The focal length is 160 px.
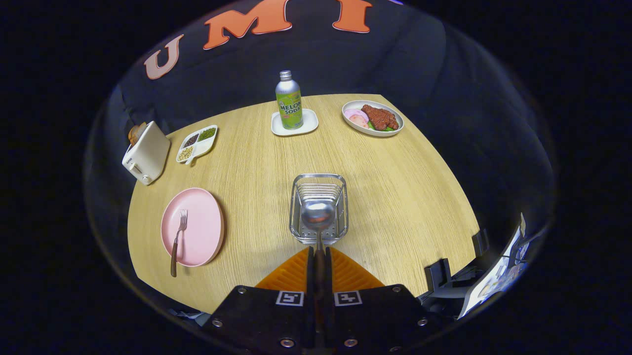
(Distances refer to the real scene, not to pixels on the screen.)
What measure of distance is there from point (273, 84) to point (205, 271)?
2.502 ft

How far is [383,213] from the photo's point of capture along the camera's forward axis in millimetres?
294

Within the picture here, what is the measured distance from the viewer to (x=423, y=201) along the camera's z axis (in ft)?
1.002

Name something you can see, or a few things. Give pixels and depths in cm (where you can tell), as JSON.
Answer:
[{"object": "boxy wire cutlery holder", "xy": [319, 183]}, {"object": "dark-handled fork", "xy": [177, 237]}, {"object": "pale wood-grain table", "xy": [395, 197], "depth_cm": 31.3}, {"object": "round matte pink plate", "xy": [198, 222], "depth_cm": 27.8}, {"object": "polished metal spoon", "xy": [319, 215]}]

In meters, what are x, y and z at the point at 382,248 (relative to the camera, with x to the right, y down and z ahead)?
(0.112, 0.134, 0.254)

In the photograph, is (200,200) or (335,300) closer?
(335,300)

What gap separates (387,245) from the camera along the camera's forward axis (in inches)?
10.15

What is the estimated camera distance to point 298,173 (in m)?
0.355

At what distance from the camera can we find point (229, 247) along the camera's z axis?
0.849 ft

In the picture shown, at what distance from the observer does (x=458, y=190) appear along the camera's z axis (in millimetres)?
319

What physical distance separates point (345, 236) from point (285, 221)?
116mm

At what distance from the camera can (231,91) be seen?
516 mm

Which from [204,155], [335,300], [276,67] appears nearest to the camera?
[335,300]

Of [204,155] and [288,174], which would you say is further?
[204,155]

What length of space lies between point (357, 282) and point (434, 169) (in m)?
0.412

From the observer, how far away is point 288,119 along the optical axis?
0.402 m

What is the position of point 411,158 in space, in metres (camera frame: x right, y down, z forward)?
(0.242, -0.079, 0.376)

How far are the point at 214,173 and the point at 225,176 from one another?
0.046 meters
